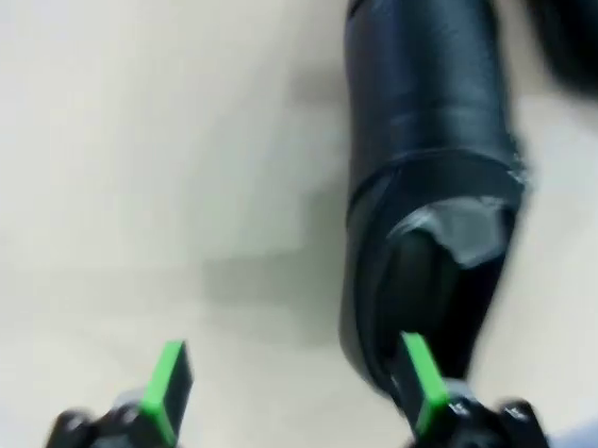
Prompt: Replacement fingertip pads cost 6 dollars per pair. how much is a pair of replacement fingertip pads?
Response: A pair costs 6 dollars.

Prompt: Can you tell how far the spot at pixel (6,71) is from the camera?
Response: 7.7 inches

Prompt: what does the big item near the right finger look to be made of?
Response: Leather or a leather-like material

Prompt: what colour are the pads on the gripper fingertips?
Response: Bright green

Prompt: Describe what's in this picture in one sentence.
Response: A blurry wrist-camera view of a dark, shiny slipper-like shoe on a pale surface, with two gripper fingers at the bottom edge and part of another dark object at top right.

